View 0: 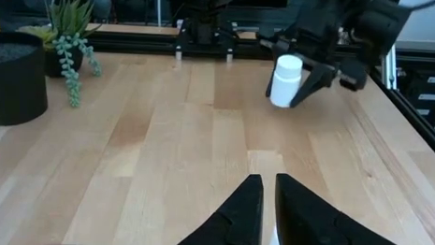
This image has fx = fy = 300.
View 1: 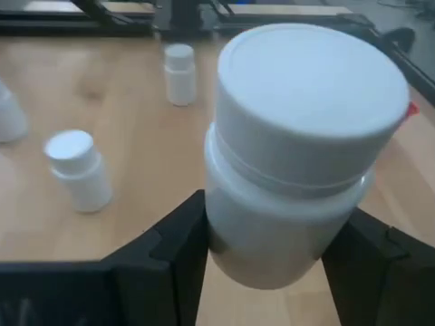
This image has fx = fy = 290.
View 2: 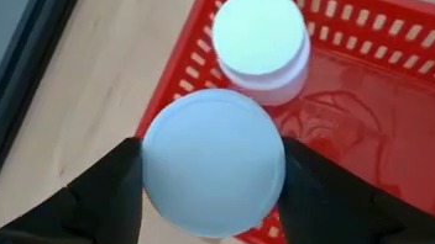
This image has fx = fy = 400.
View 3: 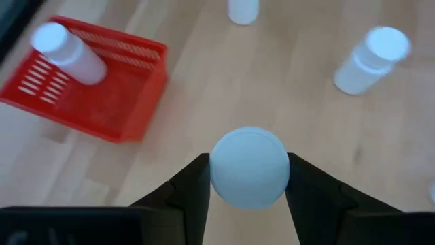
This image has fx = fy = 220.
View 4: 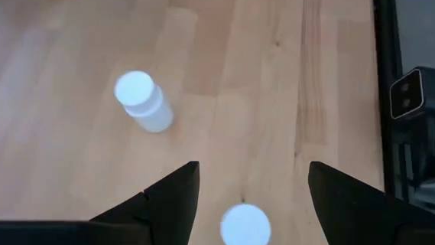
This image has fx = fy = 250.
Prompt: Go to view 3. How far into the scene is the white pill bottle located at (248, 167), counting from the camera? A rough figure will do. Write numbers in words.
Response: nine centimetres

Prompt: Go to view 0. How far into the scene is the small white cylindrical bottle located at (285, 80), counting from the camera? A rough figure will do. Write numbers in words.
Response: forty-two centimetres

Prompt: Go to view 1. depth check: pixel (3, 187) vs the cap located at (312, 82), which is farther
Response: pixel (3, 187)

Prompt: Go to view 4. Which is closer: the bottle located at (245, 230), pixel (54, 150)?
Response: the bottle located at (245, 230)

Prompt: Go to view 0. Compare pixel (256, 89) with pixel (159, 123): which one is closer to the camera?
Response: pixel (159, 123)

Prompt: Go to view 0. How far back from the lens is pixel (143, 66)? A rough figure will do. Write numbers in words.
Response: sixty centimetres

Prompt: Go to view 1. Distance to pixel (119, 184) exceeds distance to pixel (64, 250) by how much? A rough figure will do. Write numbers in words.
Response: five centimetres

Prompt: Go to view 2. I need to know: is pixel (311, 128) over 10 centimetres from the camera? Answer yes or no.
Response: yes

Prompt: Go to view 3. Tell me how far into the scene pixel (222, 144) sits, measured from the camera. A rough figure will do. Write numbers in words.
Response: nine centimetres

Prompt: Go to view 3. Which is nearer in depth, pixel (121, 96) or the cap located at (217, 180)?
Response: the cap located at (217, 180)

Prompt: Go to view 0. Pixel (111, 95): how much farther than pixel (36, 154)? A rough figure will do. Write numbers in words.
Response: thirteen centimetres

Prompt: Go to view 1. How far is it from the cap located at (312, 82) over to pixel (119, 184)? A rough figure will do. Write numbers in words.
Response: twenty-eight centimetres

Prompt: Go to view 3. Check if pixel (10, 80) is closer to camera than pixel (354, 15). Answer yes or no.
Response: yes

